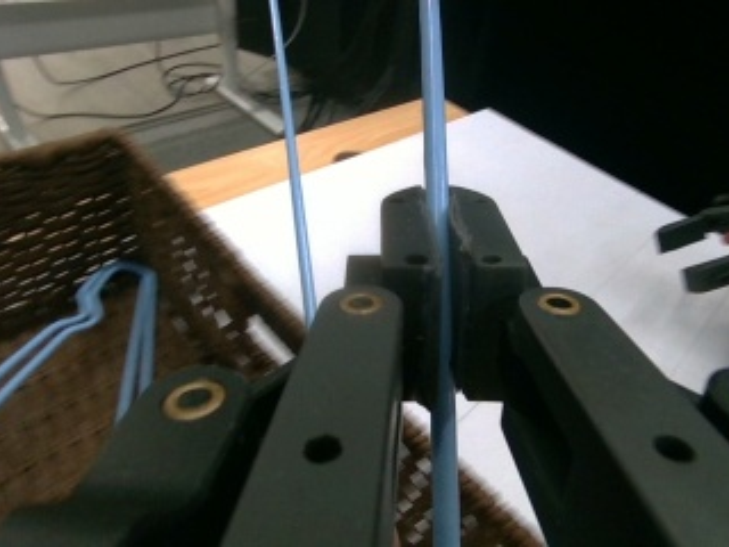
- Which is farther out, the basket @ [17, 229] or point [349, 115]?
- Point [349, 115]
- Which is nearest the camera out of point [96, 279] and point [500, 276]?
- Point [500, 276]
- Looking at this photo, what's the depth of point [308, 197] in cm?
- 51.0 centimetres
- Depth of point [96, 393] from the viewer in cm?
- 32.0 centimetres
